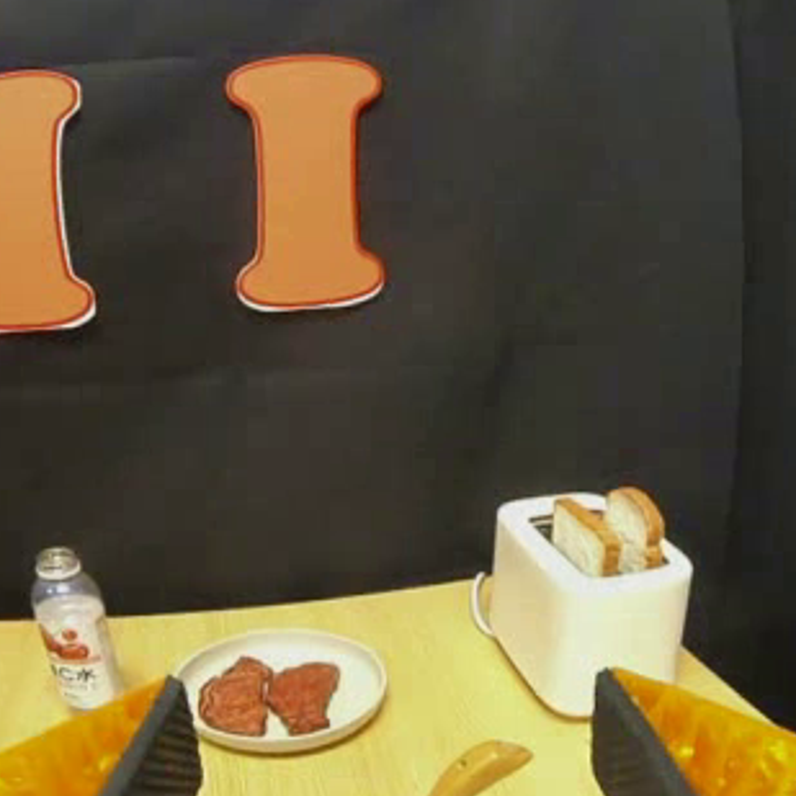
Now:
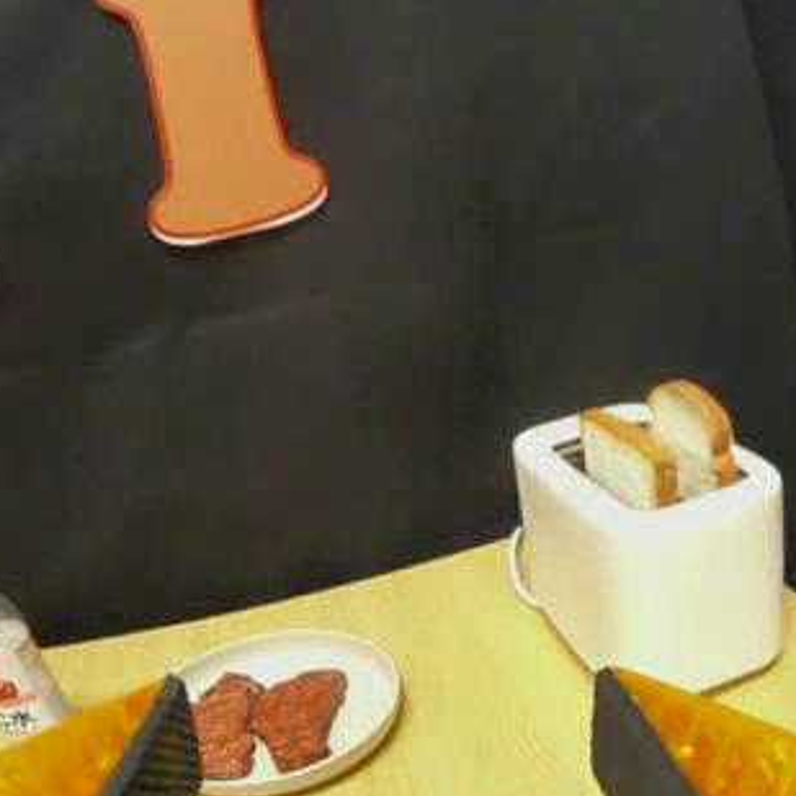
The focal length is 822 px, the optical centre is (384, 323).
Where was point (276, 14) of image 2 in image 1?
[371, 130]
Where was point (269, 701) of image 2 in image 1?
[279, 682]
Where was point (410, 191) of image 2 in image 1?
[448, 295]
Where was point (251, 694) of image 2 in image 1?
[264, 674]
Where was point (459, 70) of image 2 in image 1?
[508, 202]
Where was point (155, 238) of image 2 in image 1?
[238, 300]
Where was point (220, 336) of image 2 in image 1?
[273, 387]
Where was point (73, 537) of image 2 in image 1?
[108, 530]
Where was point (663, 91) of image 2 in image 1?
[666, 239]
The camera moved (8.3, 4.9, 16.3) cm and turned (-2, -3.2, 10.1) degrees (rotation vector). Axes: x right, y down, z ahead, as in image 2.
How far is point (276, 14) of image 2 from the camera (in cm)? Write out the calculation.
Match in image 1: (371, 130)
Lens distortion: too large to triangulate
Estimated depth ≈ 65.1 cm
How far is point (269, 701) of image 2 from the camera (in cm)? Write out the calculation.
Match in image 1: (279, 682)
Lens distortion: too large to triangulate
Estimated depth ≈ 50.5 cm
